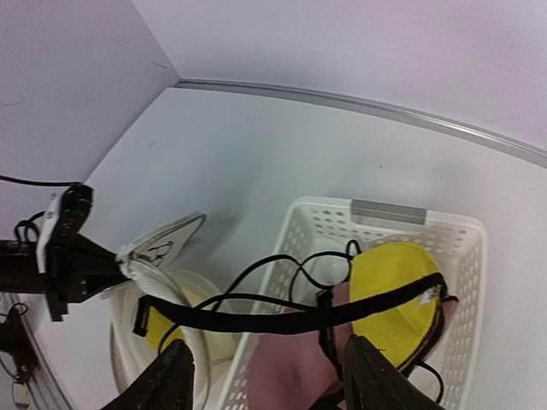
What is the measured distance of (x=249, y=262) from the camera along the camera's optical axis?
0.388 metres

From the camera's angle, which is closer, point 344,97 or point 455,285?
point 455,285

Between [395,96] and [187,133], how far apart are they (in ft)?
1.377

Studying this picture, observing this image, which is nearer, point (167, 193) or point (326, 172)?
point (326, 172)

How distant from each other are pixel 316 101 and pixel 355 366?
0.519 meters

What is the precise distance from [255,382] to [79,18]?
0.800 m

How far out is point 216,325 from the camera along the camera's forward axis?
0.240 metres

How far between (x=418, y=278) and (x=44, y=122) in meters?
0.770

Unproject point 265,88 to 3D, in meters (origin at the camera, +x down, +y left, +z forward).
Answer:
(-0.264, 0.005, 0.625)

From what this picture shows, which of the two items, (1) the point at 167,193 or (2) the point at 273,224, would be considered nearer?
(2) the point at 273,224

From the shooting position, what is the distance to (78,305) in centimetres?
45.0

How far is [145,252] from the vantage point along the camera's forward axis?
305mm

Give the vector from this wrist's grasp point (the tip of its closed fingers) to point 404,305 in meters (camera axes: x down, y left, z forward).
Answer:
(0.040, -0.124, 0.144)

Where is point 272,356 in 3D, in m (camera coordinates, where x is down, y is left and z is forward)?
(0.150, -0.004, 0.267)

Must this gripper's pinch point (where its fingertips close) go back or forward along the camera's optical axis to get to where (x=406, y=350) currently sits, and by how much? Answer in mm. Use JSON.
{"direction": "forward", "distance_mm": 116}

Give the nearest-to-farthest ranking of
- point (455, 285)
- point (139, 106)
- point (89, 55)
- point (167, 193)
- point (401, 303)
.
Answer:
point (401, 303) → point (455, 285) → point (167, 193) → point (89, 55) → point (139, 106)

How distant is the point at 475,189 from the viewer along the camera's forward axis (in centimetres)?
33.1

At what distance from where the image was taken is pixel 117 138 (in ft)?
2.337

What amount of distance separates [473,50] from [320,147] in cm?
28.5

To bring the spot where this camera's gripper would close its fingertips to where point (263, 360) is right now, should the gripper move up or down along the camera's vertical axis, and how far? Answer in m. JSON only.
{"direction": "down", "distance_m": 0.103}

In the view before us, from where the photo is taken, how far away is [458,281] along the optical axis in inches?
10.84

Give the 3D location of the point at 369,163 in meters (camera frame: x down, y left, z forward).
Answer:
(-0.062, -0.149, 0.410)

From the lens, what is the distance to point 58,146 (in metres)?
0.581

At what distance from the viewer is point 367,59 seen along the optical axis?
17.07 inches

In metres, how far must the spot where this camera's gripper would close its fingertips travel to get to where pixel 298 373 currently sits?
0.212

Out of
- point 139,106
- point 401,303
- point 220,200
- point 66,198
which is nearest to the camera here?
point 66,198

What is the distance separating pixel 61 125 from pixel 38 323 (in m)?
0.458
